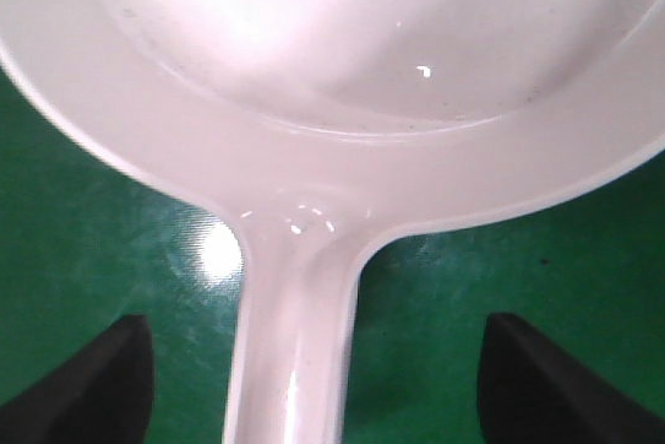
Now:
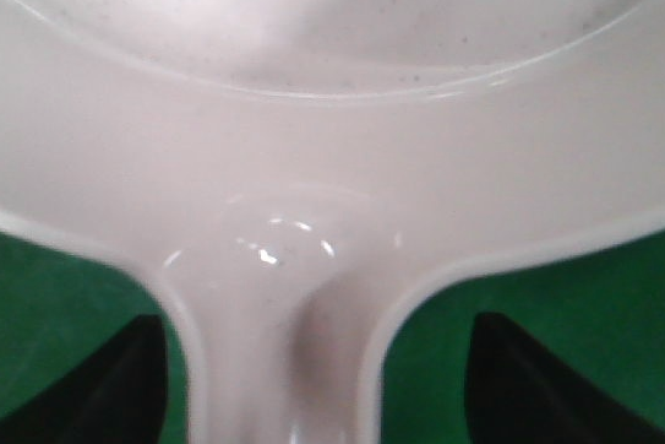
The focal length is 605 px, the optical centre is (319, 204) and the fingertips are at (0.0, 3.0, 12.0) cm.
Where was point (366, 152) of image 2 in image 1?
[368, 170]
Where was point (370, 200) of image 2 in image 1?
[358, 196]
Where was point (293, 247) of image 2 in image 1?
[313, 225]
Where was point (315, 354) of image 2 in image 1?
[318, 284]
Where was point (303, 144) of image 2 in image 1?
[327, 161]
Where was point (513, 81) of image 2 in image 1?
[475, 132]
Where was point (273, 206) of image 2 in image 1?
[301, 197]
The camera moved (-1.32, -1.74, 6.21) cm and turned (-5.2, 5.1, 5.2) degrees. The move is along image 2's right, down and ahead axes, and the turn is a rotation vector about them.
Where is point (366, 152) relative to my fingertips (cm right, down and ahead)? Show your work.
In image 1: (368, 170)
Lens distortion: small
Without the rotation = (368, 170) rotated by (5.2, -5.1, -5.2) degrees = (308, 113)
Parallax in x = 308 - 366 = -58 px
Pixels from centre = 308 - 319 = -11 px
Depth = (focal length * move right - pixels from centre * move ahead) / parallax = (605 * (-1.32) - (-11) * 6.21) / (-58) = (-798.6 - (-68.31)) / (-58) = -730.29 / (-58) = 12.6 cm
Right of the camera = (x - centre x) * depth / focal length = (366 - 319) * 12.6 / 605 = 1.0 cm
Down from the camera = (y - centre y) * depth / focal length = (152 - 204) * 12.6 / 605 = -1.1 cm
Offset = (right, down, depth) - fingertips = (1.0, -1.1, 12.6) - (0.0, 3.0, 12.0) = (1.0, -4.1, 0.6) cm
Between the fingers? no
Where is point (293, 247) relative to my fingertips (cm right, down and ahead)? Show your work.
In image 1: (313, 225)
Lens distortion: small
Without the rotation = (313, 225) rotated by (5.2, -5.1, -5.2) degrees = (258, 173)
Parallax in y = 173 - 247 = -74 px
Pixels from centre = 173 - 204 = -31 px
Depth = (focal length * move down - pixels from centre * move ahead) / parallax = (605 * (-1.74) - (-31) * 6.21) / (-74) = (-1052.7 - (-192.51)) / (-74) = -860.19 / (-74) = 11.6 cm
Right of the camera = (x - centre x) * depth / focal length = (293 - 319) * 11.6 / 605 = -0.5 cm
Down from the camera = (y - centre y) * depth / focal length = (247 - 204) * 11.6 / 605 = 0.8 cm
Offset = (right, down, depth) - fingertips = (-0.5, 0.8, 11.6) - (0.0, 3.0, 12.0) = (-0.5, -2.2, -0.4) cm
Between the fingers? no
